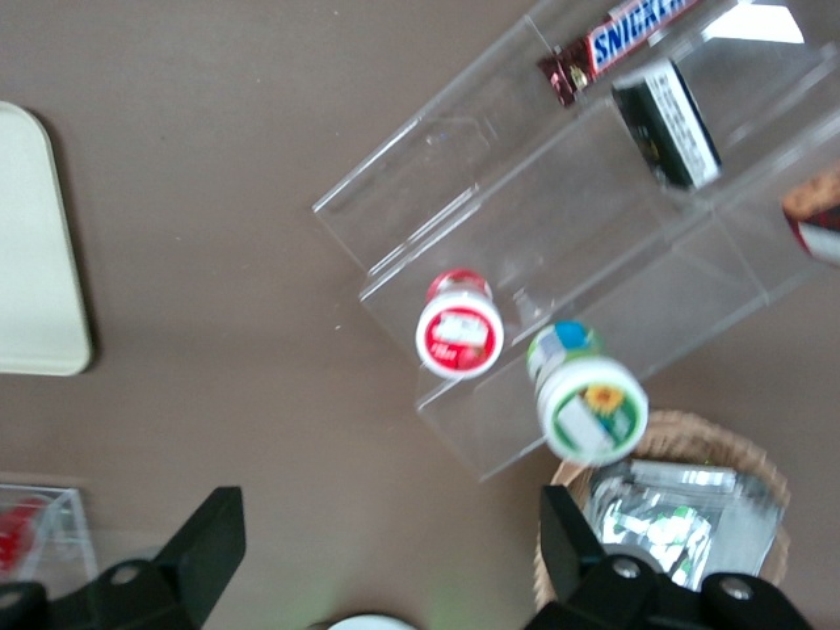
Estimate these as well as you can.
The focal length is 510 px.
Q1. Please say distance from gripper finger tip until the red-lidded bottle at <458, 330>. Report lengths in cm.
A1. 16.9 centimetres from the fingertips.

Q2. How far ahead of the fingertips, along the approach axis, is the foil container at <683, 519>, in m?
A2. About 0.302 metres, forward only.

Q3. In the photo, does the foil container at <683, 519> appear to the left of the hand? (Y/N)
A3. N

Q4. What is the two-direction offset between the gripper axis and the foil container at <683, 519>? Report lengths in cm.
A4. Move the gripper 25.2 centimetres to the right and 18.0 centimetres down.

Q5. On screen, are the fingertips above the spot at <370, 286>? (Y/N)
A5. N.

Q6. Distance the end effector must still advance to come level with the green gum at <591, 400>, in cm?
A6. Close to 10.5 centimetres.

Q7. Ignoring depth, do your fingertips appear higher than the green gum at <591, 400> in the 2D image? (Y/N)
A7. N.

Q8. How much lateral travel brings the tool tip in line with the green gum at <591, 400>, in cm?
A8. Around 9.4 centimetres to the right.

